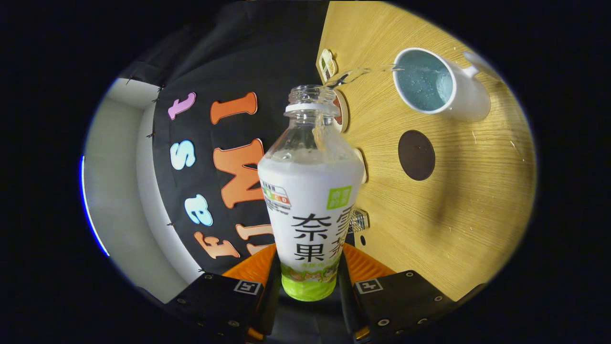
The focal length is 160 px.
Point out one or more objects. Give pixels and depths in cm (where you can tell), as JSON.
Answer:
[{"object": "tilted bottle", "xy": [311, 200], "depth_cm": 7.0}, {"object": "bench", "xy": [458, 200]}, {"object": "cup", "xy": [439, 83]}]

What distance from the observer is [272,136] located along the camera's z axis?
70.6cm

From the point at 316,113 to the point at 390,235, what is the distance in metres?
0.404

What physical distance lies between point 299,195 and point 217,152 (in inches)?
31.77

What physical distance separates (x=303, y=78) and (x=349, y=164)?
82.9cm

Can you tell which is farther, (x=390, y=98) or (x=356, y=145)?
(x=356, y=145)

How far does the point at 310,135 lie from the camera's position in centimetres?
7.6

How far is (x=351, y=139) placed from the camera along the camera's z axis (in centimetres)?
48.0

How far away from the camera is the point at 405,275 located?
0.064m

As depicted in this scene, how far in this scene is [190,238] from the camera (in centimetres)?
78.7

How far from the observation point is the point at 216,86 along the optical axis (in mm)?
644

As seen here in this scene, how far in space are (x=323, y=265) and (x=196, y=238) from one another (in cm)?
110.9

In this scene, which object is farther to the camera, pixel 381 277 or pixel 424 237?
pixel 424 237

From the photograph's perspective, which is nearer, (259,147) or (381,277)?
(381,277)

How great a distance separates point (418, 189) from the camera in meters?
0.228

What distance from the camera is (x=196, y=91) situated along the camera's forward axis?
2.088 ft

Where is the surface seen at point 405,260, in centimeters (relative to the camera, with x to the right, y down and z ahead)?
(23.2, 22.7, 27.0)

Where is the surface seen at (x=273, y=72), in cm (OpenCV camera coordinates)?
(-19.1, -65.4, 64.5)
